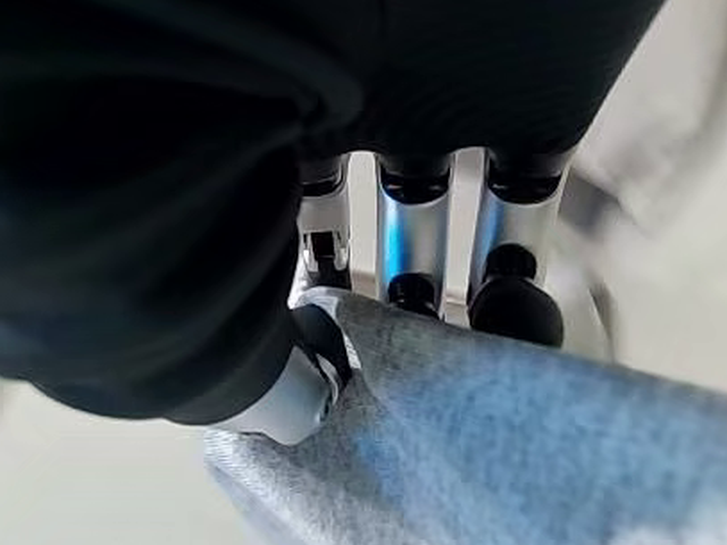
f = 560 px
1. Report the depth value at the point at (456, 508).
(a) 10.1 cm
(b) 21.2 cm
a
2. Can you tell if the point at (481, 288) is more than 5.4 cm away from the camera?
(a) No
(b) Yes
b
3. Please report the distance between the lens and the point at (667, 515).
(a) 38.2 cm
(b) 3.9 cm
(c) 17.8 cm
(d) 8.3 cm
d
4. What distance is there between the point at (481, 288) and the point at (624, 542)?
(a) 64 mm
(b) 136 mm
a
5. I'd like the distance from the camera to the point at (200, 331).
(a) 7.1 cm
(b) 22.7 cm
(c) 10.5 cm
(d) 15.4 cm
a
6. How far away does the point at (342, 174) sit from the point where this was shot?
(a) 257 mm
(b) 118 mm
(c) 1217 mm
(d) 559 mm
b
